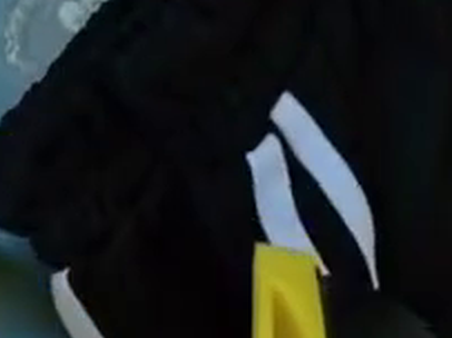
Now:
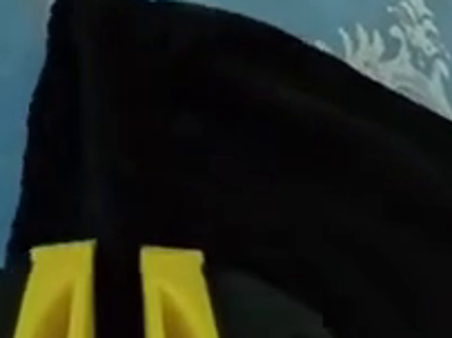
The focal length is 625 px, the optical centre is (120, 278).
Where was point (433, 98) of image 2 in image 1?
out of view
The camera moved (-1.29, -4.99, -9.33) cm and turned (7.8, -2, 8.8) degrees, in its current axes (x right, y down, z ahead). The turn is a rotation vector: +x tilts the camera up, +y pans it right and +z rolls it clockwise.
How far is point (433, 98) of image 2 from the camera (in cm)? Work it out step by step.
In image 1: out of view, so can't triangulate
Estimated depth ≈ 56.8 cm
